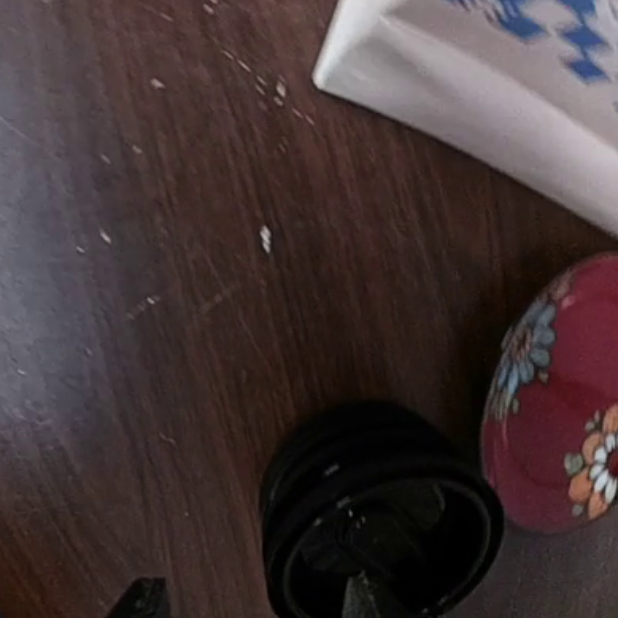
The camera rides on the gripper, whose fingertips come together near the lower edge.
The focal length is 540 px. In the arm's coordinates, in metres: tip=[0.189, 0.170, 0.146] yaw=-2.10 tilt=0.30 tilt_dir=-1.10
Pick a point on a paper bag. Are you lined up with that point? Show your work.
Paper bag: pixel (583, 64)
Spot straight below the gripper: (201, 398)
Offset right in the image ≈ 0.094 m
Offset up in the image ≈ 0.114 m
Image right, in the arm's axes = (cos(yaw), sin(yaw)) = (cos(-2.10), sin(-2.10)) = (-0.505, -0.863)
Image up, in the arm's axes = (-sin(yaw), cos(yaw)) = (0.863, -0.505)
Move = offset right × image right + offset up × image up = 0.094 × (-0.505, -0.863) + 0.114 × (0.863, -0.505) = (0.051, -0.139) m
Target = tip + move = (0.189, 0.170) + (0.051, -0.139) = (0.240, 0.031) m
Distance to move = √(0.051² + (-0.139)²) = 0.148 m
Lined up (within 0.02 m)? 0.148 ≥ 0.02, so no
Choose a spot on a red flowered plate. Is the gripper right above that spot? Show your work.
Red flowered plate: pixel (580, 409)
Spot straight below the gripper: (201, 398)
Offset right in the image ≈ 0.203 m
Offset up in the image ≈ -0.025 m
Image right, in the arm's axes = (cos(yaw), sin(yaw)) = (cos(-2.10), sin(-2.10)) = (-0.505, -0.863)
Image up, in the arm's axes = (-sin(yaw), cos(yaw)) = (0.863, -0.505)
Move = offset right × image right + offset up × image up = 0.203 × (-0.505, -0.863) + (-0.025) × (0.863, -0.505) = (-0.124, -0.163) m
Target = tip + move = (0.189, 0.170) + (-0.124, -0.163) = (0.065, 0.007) m
Distance to move = √((-0.124)² + (-0.163)²) = 0.205 m
Lined up (within 0.02 m)? 0.205 ≥ 0.02, so no
